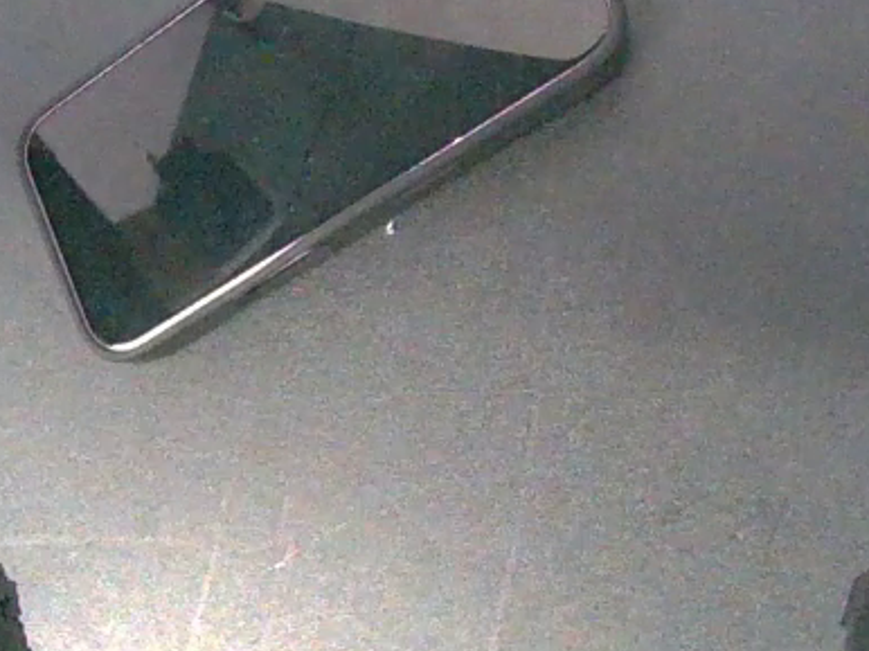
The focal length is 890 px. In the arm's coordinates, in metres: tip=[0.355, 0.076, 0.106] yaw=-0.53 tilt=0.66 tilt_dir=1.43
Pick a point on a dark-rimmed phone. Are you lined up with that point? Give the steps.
Dark-rimmed phone: pixel (435, 10)
Going straight down, the gripper lands at: (561, 521)
Error right in the image ≈ -0.026 m
Error up in the image ≈ 0.117 m
Image right, in the arm's axes = (cos(yaw), sin(yaw)) = (cos(-0.53), sin(-0.53)) = (0.863, -0.506)
Image up, in the arm's axes = (-sin(yaw), cos(yaw)) = (0.506, 0.863)
Move = error right · image right + error up · image up = -0.026 · (0.863, -0.506) + 0.117 · (0.506, 0.863) = (0.037, 0.114) m
Target = tip + move = (0.355, 0.076) + (0.037, 0.114) = (0.392, 0.190) m
Length of the move = √(0.037² + 0.114²) = 0.120 m
Lined up (within 0.02 m)? 0.120 ≥ 0.02, so no
